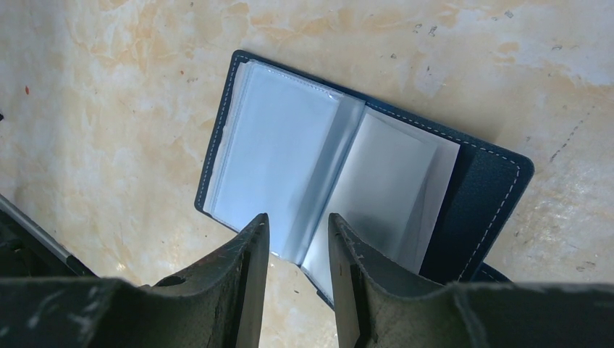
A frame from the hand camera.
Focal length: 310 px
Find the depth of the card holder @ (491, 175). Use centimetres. 12.6 centimetres
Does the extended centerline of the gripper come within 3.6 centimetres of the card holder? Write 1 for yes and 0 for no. 0
